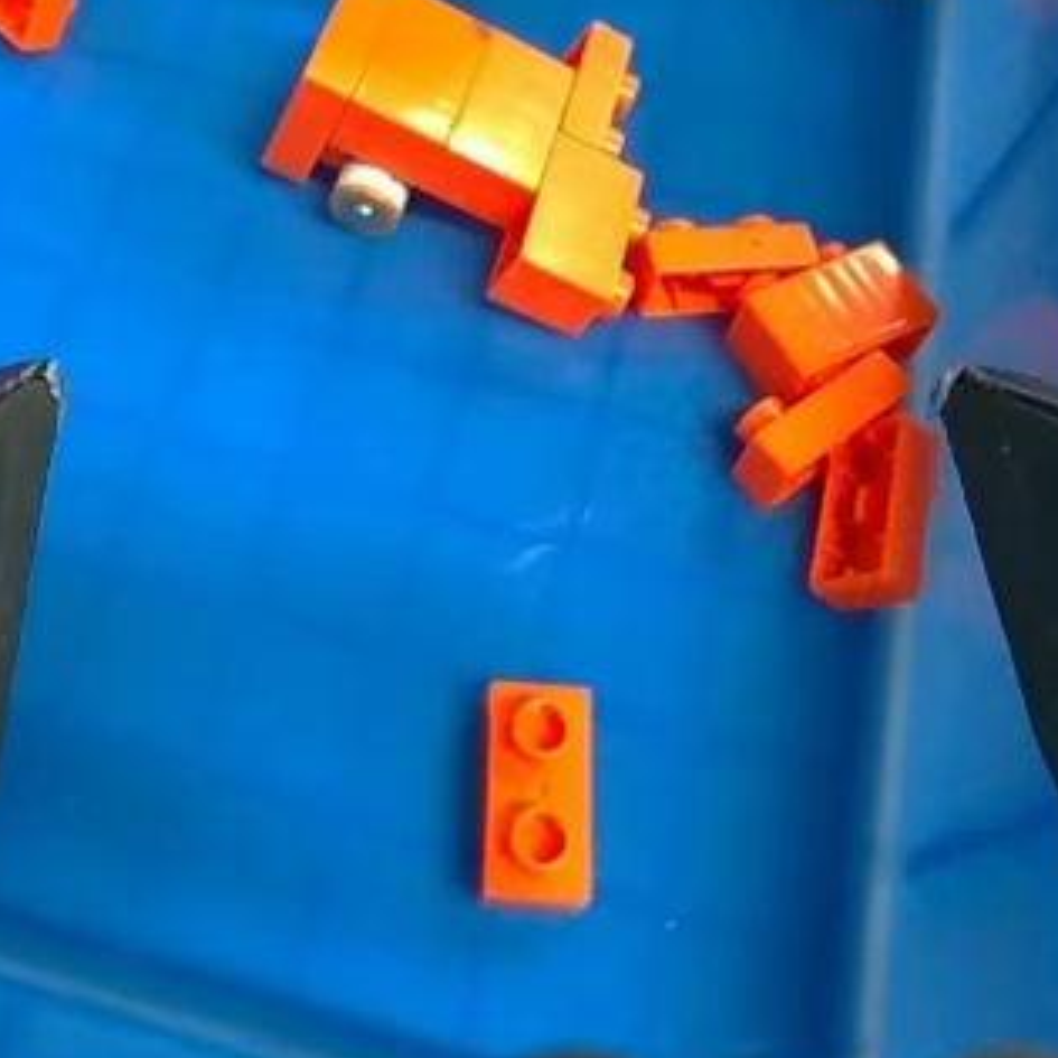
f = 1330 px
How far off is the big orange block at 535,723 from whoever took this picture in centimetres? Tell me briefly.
Looks like 19.0cm.
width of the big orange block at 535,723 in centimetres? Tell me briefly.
1.5cm, roughly.
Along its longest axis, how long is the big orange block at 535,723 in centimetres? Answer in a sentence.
I'd say 2.9cm.
